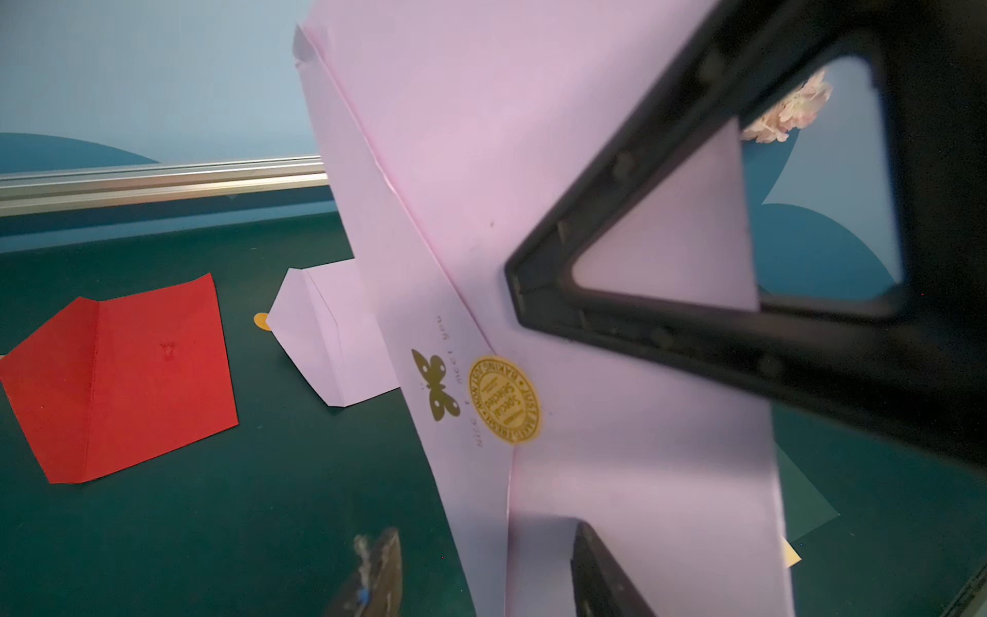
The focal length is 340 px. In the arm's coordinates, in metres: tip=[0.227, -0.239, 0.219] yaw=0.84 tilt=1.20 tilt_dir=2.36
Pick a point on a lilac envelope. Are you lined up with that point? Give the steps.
Lilac envelope: at (481, 133)
Where the gripper would land if it went straight down: (471, 566)
Offset right in the image: about -0.011 m (as if seen from straight overhead; perspective puts the point's pixel right of the landing spot)
Offset up in the image: about 0.059 m
Image right, in the arm's axes = (cos(yaw), sin(yaw)) = (cos(0.84), sin(0.84)) = (0.667, 0.745)
Image up, in the arm's axes = (-sin(yaw), cos(yaw)) = (-0.745, 0.667)
Move = offset right * image right + offset up * image up = -0.011 * (0.667, 0.745) + 0.059 * (-0.745, 0.667) = (-0.051, 0.031) m
Target = tip + move = (0.227, -0.239) + (-0.051, 0.031) = (0.176, -0.208) m
Distance to move = sqrt((-0.051)^2 + 0.031^2) = 0.060 m
Lined up (within 0.02 m)? 0.060 >= 0.02, so no
